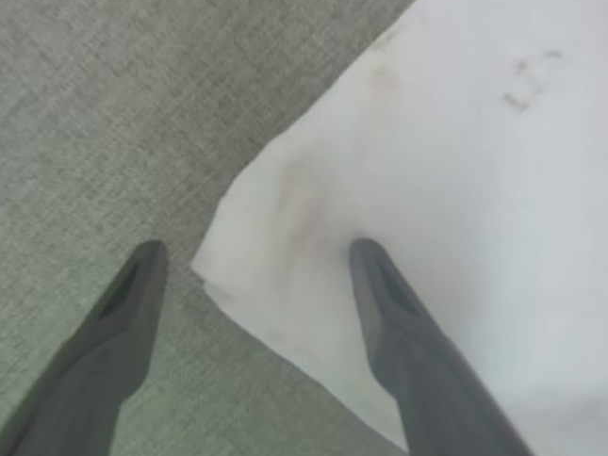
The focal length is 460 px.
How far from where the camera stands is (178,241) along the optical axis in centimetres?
10.8

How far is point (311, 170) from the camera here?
0.11 m

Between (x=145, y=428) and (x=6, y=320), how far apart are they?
4.4 centimetres

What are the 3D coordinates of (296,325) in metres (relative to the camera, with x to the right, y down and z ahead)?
(-0.002, 0.023, 0.111)

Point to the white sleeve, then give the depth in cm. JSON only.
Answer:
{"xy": [523, 206], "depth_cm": 10.8}

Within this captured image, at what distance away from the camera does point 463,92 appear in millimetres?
104

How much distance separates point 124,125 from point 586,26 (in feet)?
0.35

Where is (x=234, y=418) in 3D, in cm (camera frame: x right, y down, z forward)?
(-1.8, 4.7, 11.5)

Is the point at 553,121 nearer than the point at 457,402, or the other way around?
the point at 457,402

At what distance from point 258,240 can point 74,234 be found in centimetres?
4.4

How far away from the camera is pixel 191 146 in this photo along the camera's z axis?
10.6 centimetres

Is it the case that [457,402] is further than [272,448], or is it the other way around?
[272,448]

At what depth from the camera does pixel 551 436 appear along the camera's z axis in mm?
116

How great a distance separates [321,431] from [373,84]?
0.277 feet

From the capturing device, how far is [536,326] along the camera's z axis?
0.364 ft

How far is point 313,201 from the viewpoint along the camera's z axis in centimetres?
10.7

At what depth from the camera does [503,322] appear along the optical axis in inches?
4.37
